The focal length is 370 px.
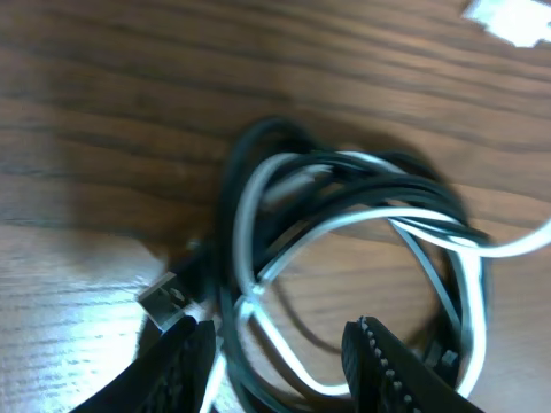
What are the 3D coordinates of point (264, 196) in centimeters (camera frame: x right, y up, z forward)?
(-0.4, 0.3, 12.6)

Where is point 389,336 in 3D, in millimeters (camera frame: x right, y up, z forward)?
(25, -28, 80)

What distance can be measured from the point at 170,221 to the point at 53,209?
0.034 metres

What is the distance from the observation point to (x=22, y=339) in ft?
0.374

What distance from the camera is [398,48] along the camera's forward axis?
0.138 m

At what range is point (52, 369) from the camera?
118 millimetres

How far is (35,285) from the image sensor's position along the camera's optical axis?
11.2cm

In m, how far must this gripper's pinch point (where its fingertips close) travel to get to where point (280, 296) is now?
0.046

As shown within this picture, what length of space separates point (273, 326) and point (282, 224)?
41mm

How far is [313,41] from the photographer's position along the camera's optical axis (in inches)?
5.01

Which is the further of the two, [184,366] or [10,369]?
[10,369]

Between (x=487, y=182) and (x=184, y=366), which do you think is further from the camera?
(x=487, y=182)

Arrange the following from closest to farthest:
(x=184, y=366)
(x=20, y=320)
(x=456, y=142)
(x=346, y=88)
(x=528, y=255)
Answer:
(x=184, y=366) → (x=20, y=320) → (x=346, y=88) → (x=456, y=142) → (x=528, y=255)

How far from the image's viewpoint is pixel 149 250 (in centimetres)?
12.2

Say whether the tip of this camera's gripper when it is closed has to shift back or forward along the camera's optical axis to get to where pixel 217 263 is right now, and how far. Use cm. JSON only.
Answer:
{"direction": "forward", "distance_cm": 2.8}

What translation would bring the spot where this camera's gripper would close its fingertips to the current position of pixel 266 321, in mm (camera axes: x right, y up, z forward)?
(-3, -8, 41)

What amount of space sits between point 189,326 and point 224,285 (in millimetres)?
35

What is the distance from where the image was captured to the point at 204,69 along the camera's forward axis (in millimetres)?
117

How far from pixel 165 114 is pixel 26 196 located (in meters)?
0.046

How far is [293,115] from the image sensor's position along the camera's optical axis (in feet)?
0.425

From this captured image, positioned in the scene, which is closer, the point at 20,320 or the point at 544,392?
the point at 20,320

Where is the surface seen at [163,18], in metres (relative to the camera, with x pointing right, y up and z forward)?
(-0.033, 0.056, 0.111)

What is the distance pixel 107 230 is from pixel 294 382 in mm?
94

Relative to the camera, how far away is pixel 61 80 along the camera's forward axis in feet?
0.345

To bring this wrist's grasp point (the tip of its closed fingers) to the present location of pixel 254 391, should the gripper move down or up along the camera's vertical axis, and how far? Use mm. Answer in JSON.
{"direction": "down", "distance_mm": 35}

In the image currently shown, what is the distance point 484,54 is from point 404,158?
0.188 feet

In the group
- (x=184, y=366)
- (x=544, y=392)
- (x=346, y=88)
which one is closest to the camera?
(x=184, y=366)
